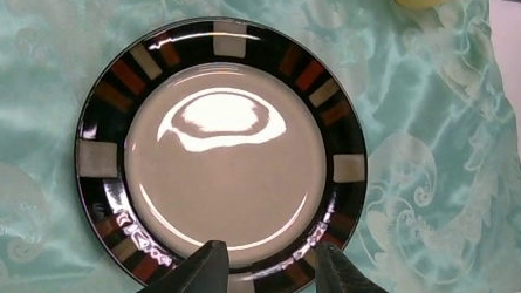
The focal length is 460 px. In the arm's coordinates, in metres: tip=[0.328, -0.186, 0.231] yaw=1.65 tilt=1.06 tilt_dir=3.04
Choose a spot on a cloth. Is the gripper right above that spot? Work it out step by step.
Cloth: at (27, 0)
Spot straight below the gripper: (191, 258)
Offset right in the picture ~ -0.123 m
Offset up in the picture ~ 0.183 m
Picture right, in the arm's axes = (cos(yaw), sin(yaw)) = (cos(1.65), sin(1.65)) = (-0.079, 0.997)
Picture up, in the arm's axes = (-sin(yaw), cos(yaw)) = (-0.997, -0.079)
Move = offset right * picture right + offset up * picture up = -0.123 * (-0.079, 0.997) + 0.183 * (-0.997, -0.079) = (-0.173, -0.137) m
Target = tip + move = (0.328, -0.186) + (-0.173, -0.137) = (0.155, -0.323) m
Length of the move = sqrt((-0.173)**2 + (-0.137)**2) = 0.221 m
Lined up (within 0.02 m)? 0.221 >= 0.02, so no
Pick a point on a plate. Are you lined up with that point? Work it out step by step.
Plate: at (219, 134)
Spot straight below the gripper: (191, 258)
Offset right in the picture ~ 0.019 m
Offset up in the picture ~ 0.097 m
Picture right, in the arm's axes = (cos(yaw), sin(yaw)) = (cos(1.65), sin(1.65)) = (-0.079, 0.997)
Picture up, in the arm's axes = (-sin(yaw), cos(yaw)) = (-0.997, -0.079)
Move = offset right * picture right + offset up * picture up = 0.019 * (-0.079, 0.997) + 0.097 * (-0.997, -0.079) = (-0.098, 0.011) m
Target = tip + move = (0.328, -0.186) + (-0.098, 0.011) = (0.230, -0.175) m
Length of the move = sqrt((-0.098)**2 + 0.011**2) = 0.099 m
Lined up (within 0.02 m)? 0.099 >= 0.02, so no
